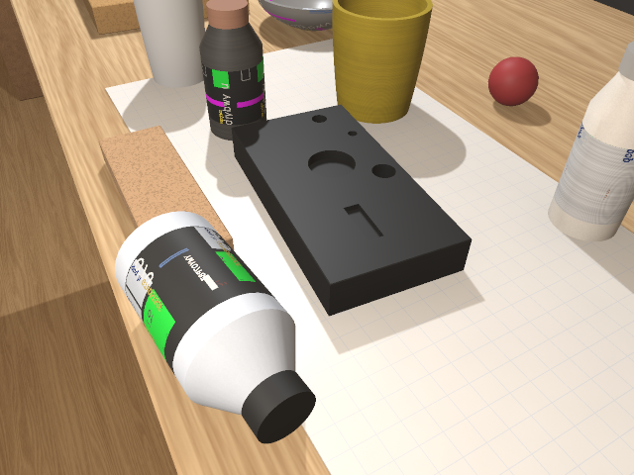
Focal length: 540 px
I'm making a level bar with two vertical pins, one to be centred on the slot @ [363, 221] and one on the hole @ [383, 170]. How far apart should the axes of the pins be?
6cm
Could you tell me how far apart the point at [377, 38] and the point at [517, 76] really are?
14cm
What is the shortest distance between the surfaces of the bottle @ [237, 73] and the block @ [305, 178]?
2cm
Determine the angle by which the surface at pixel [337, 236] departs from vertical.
90°
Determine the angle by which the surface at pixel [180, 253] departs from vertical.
85°
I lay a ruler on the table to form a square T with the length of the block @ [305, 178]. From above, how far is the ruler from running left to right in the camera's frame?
25°
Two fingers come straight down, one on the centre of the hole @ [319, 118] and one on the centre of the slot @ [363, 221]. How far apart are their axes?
13cm
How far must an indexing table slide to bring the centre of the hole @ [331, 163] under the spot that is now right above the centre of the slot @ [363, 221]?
6cm
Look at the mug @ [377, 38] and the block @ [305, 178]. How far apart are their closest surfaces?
2cm
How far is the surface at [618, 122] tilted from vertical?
21°
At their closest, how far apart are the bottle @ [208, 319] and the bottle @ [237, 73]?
15cm
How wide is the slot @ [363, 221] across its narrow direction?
1cm
